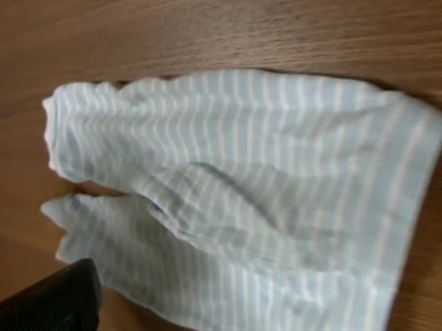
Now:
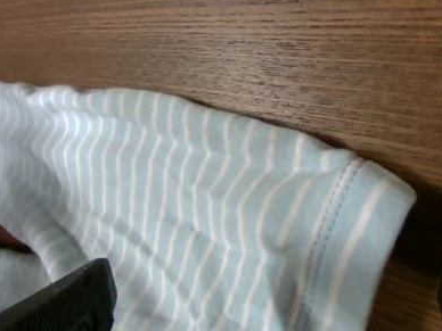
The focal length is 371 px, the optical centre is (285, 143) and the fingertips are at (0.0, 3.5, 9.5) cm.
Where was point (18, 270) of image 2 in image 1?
[115, 209]
